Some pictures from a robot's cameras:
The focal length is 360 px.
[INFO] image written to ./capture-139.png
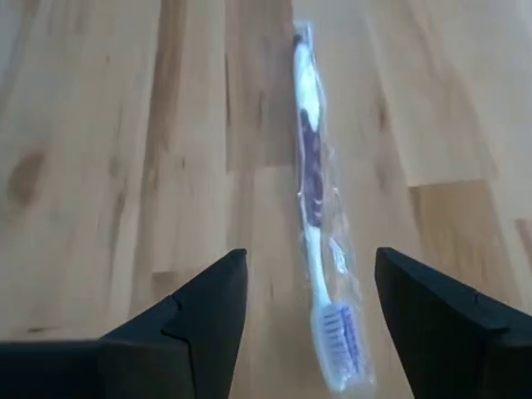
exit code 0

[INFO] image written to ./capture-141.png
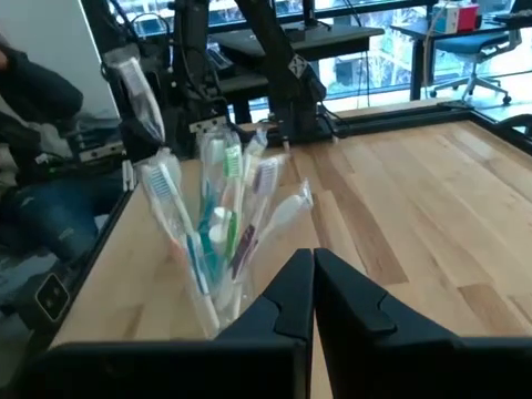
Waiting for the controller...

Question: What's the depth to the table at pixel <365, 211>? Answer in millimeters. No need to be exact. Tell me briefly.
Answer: Estimated at 532mm.

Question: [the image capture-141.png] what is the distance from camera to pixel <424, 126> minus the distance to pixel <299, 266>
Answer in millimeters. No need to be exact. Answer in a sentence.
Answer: It's 681mm farther away.

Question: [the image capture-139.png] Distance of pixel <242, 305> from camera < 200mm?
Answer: yes

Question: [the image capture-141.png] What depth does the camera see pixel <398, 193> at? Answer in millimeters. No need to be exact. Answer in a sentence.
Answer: It's 560mm away.

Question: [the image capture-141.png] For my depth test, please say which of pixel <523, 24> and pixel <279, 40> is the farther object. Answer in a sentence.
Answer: I'd go with pixel <523, 24>.

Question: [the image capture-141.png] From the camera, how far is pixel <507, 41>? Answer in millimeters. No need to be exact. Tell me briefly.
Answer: About 2810mm from the camera.

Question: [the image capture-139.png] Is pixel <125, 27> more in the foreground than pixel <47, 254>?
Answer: no

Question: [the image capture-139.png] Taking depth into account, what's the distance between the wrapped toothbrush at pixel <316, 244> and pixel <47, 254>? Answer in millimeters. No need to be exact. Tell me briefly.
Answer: ~132mm

